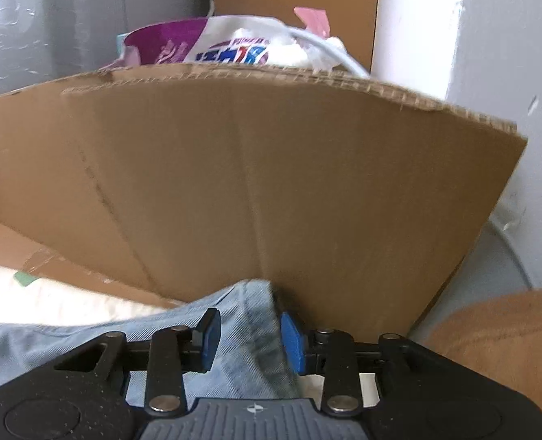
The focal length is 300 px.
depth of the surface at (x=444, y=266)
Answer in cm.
It's about 13.1 centimetres away.

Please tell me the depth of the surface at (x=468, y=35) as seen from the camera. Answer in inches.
It's 3.8 inches away.

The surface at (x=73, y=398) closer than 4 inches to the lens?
yes

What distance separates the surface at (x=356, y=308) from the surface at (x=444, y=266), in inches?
Looks like 2.7 inches.

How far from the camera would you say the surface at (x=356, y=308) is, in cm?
It's 18.0 centimetres away.

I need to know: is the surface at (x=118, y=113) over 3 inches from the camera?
yes

